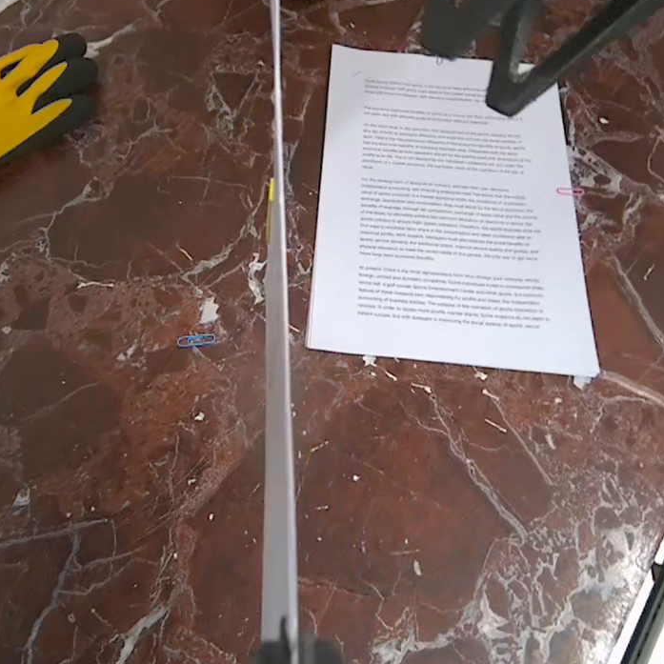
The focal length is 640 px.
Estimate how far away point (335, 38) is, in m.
0.62
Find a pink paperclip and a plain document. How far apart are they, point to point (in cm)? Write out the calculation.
Pink paperclip: at (570, 191), depth: about 54.5 cm
Plain document: at (451, 216), depth: about 53.0 cm
Offset in the image plane: about 10.7 cm
Depth offset = 54.5 - 53.0 = 1.5 cm
Distance = sqrt(offset in the image plane^2 + depth offset^2) = sqrt(10.7^2 + 1.5^2) = 10.8 cm
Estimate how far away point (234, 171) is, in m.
0.55
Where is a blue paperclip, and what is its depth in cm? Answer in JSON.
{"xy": [198, 340], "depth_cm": 47.4}
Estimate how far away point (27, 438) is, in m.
0.44
